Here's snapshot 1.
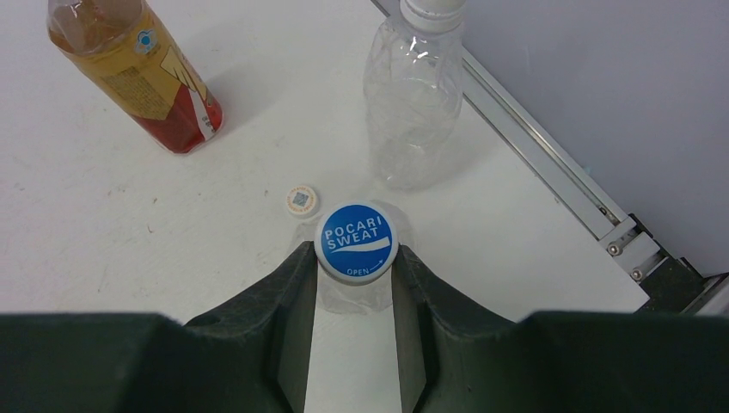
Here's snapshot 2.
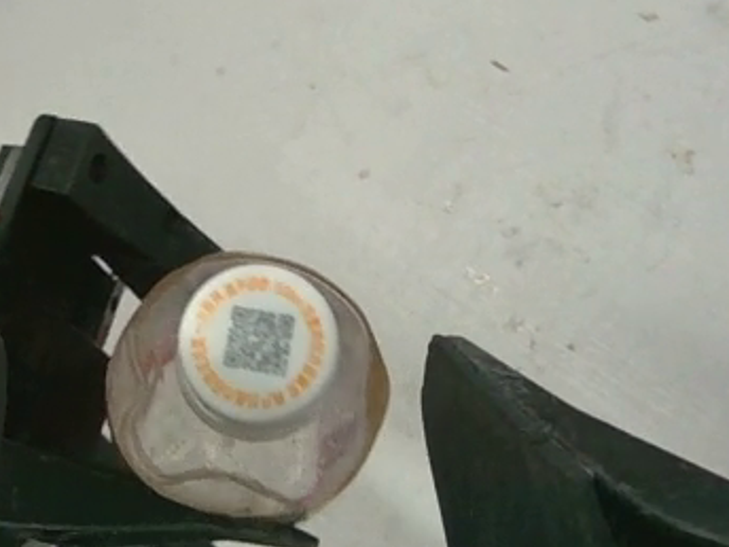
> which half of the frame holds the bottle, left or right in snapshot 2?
Left.
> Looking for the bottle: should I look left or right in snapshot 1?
Left.
